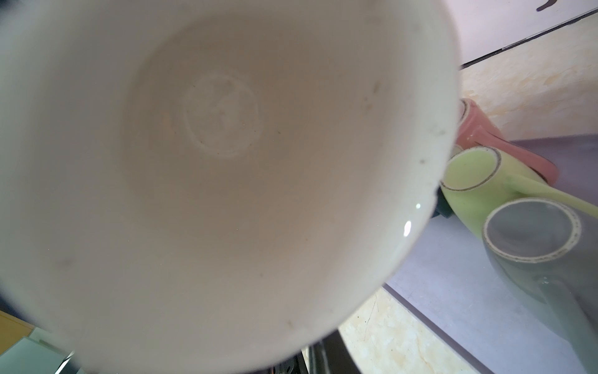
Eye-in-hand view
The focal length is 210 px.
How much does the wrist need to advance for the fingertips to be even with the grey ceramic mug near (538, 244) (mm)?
53 millimeters forward.
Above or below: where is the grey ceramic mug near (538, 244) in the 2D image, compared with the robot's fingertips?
The grey ceramic mug near (538, 244) appears above the robot's fingertips in the 2D image.
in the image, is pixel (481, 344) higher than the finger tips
No.
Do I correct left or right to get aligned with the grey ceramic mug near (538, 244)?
Hmm, right.
